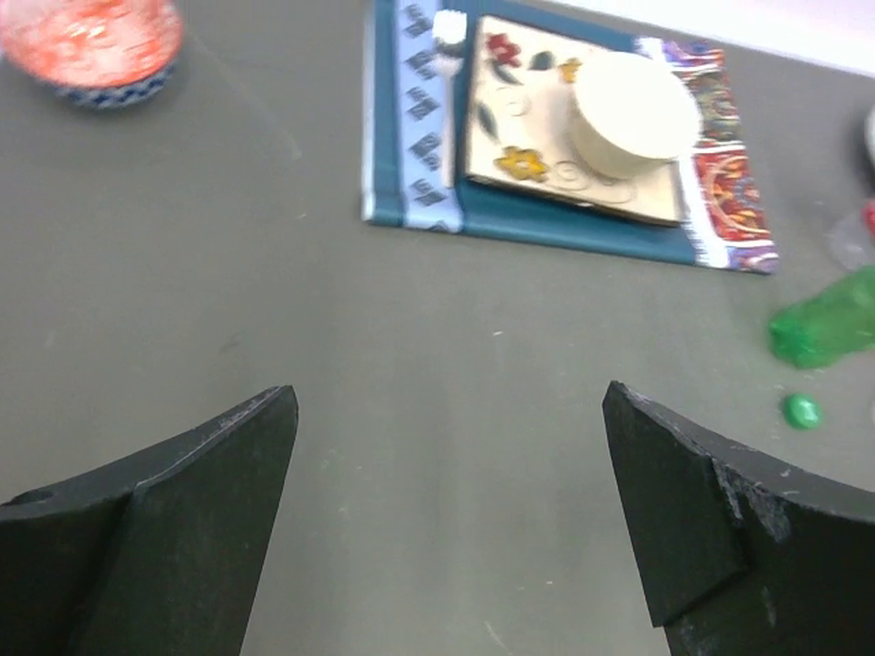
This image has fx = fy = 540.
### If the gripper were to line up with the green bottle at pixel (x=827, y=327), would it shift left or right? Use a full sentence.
To line up with the green bottle at pixel (x=827, y=327), the gripper must shift right.

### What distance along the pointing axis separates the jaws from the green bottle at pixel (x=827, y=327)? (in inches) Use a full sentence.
Counting only the direction the gripper points, the green bottle at pixel (x=827, y=327) is ahead of the jaw tips by 7.9 in.

